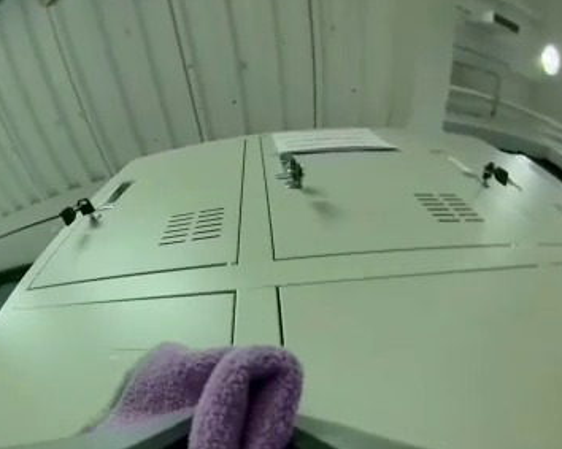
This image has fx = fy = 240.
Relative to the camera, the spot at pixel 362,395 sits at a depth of 10.5 centimetres.
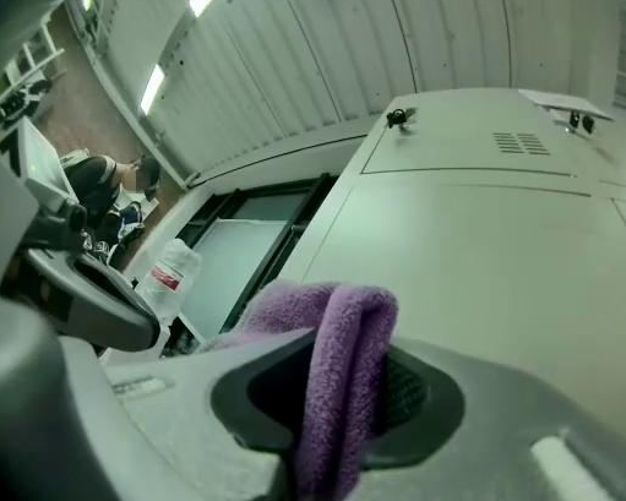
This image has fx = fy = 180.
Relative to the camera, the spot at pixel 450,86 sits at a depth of 83.1 centimetres.
